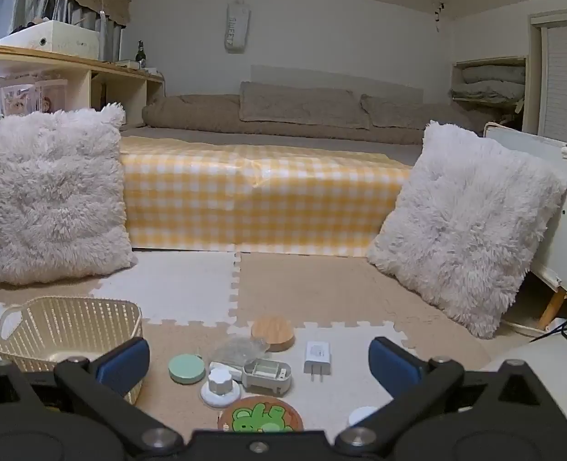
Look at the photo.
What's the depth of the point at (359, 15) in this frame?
The point at (359, 15) sits about 192.4cm away.
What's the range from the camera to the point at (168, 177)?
About 72.6cm.
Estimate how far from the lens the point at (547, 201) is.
50.2cm, roughly.
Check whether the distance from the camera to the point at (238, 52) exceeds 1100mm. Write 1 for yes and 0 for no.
1
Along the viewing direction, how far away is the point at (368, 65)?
That's 206.9cm.
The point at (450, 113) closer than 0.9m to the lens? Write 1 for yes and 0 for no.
0
